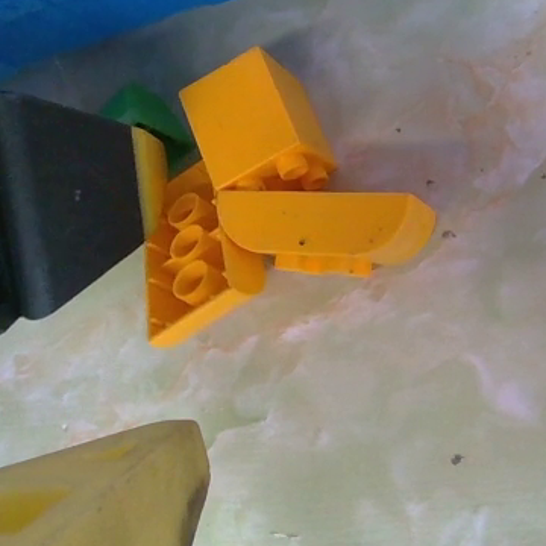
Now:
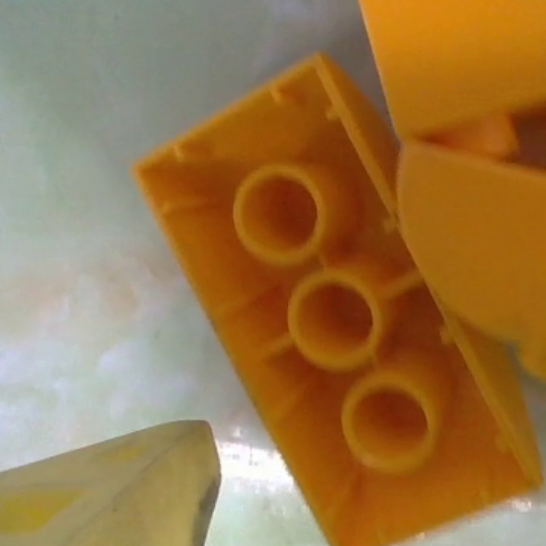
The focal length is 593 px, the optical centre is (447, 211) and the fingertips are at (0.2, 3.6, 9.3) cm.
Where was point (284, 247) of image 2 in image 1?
[178, 221]
